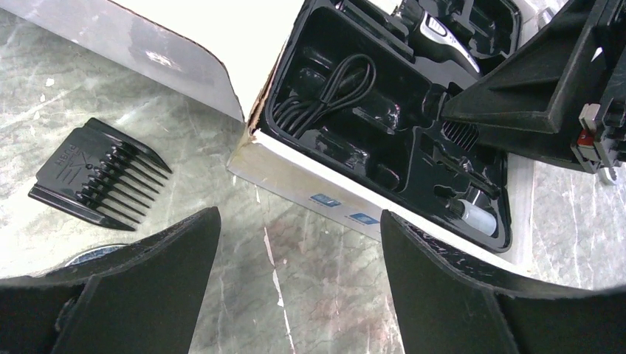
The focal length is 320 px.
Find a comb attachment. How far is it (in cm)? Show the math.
Location: (102, 173)
Edge pixels: (80, 218), (124, 134)
Size in pixels = √((124 − 80)² + (218 − 134)²) = 95 px
True size ≈ 4.9 cm
Depth = focal length × true size / size in pixels = 320 × 4.9 / 95 = 16.5 cm
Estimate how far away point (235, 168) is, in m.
0.194
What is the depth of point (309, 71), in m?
0.225
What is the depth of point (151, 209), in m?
0.179
